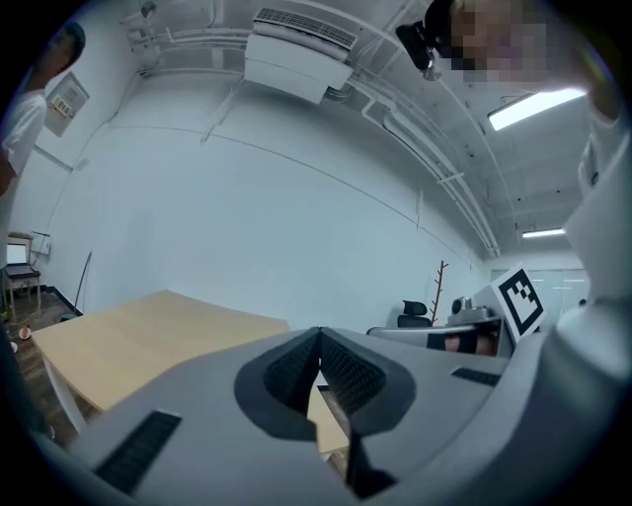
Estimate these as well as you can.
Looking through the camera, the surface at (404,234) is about 1596 millimetres away.
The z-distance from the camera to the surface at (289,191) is 1168 millimetres.
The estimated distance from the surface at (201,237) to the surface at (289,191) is 769 millimetres.
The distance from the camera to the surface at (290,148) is 1186 millimetres.
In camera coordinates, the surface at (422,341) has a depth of 111 millimetres.
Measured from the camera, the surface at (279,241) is 1124 millimetres away.
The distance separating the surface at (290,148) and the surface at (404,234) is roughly 1517 millimetres.
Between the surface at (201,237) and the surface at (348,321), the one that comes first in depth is the surface at (201,237).
